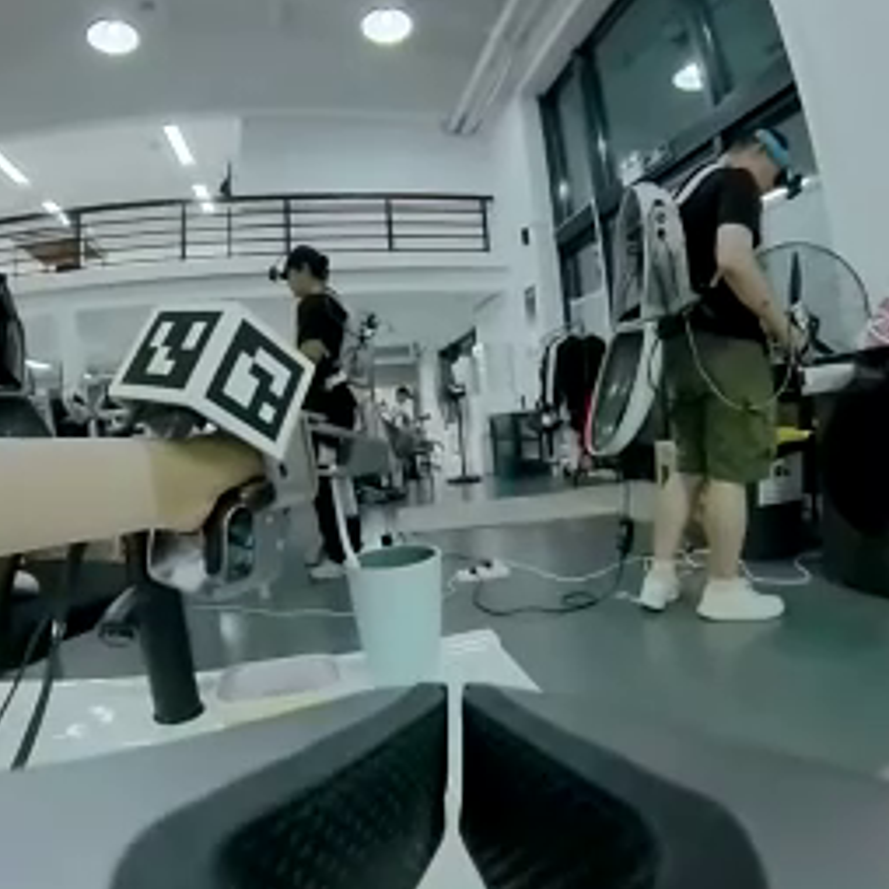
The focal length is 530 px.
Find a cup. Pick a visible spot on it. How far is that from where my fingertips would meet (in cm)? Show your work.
Where the fingertips would meet: at (422, 668), depth ≈ 10.7 cm
Cup: at (397, 607), depth ≈ 42.7 cm
Forward = object depth - fingertip depth = 42.7 - 10.7 = 32.0 cm
Right of the fingertips ≈ -4.2 cm
Down from the fingertips ≈ 10.4 cm
Straight-line distance = sqrt(forward^2 + right^2 + down^2) = sqrt(32.0^2 + (-4.2)^2 + 10.4^2) = 33.9 cm
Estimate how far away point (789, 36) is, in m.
2.270
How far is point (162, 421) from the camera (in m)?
0.271
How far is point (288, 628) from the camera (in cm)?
189.5
